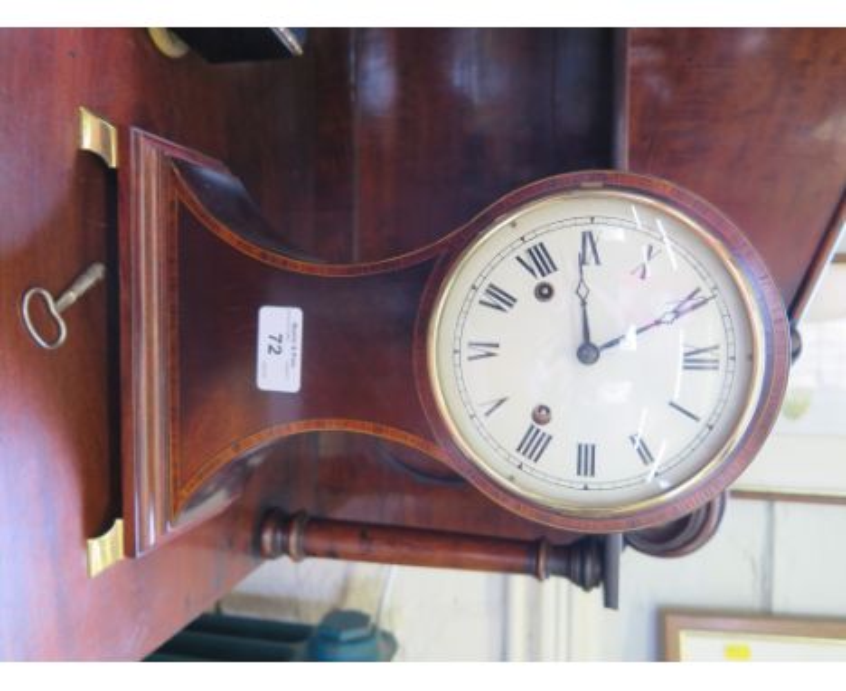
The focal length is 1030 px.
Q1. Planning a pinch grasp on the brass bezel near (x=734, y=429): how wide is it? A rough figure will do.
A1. 13 centimetres

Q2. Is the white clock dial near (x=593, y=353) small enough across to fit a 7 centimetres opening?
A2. no

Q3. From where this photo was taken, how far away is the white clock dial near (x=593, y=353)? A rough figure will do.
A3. 40 centimetres

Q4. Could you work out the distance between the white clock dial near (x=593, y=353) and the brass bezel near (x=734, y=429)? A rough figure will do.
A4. 6 centimetres

